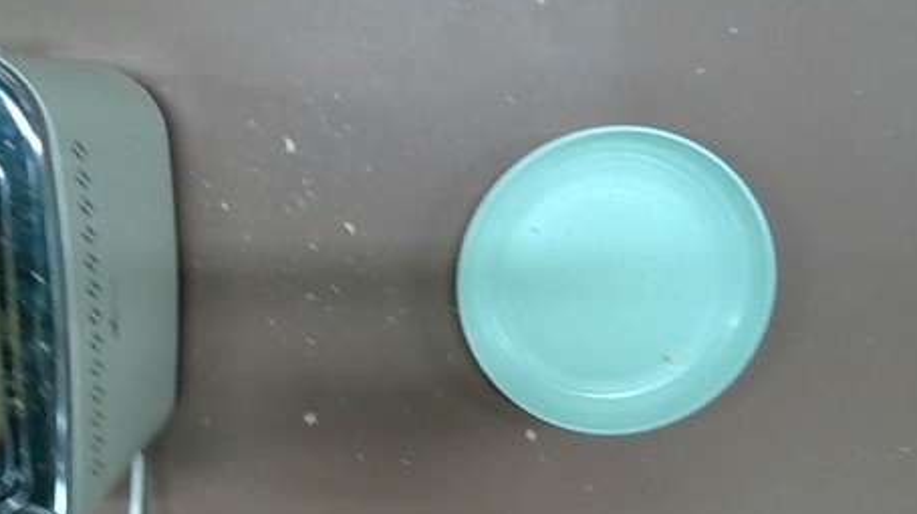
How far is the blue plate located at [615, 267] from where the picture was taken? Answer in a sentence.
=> The camera sees the blue plate located at [615, 267] at a depth of 50.9 cm.
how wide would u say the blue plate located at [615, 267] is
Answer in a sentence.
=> In reality, the blue plate located at [615, 267] is 20.0 cm wide.
